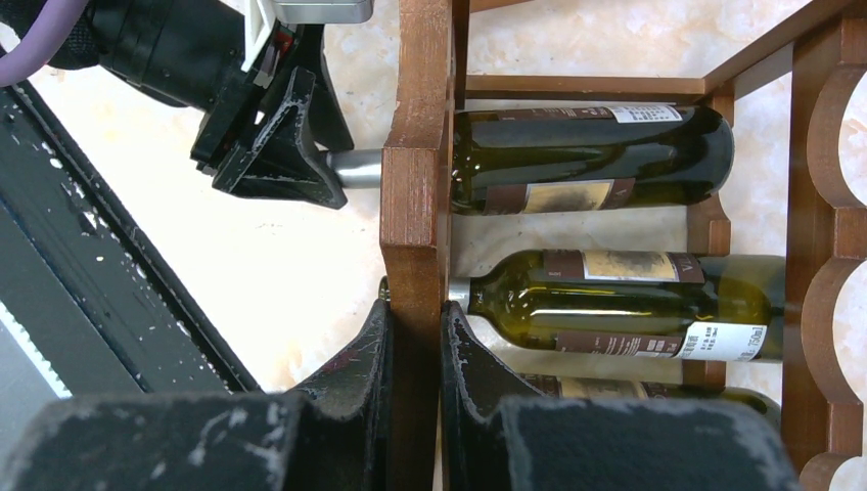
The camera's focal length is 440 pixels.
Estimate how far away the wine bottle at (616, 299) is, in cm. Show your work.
True size ≈ 6.9 cm
Edge pixels: (614, 354), (618, 252)
Apparent size = sqrt((618 - 614)^2 + (354 - 252)^2) = 102 px
Depth = focal length * true size / apparent size = 440 * 6.9 / 102 = 29.8 cm
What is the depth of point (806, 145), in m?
0.216
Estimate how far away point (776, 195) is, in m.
0.363
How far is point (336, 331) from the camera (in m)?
0.380
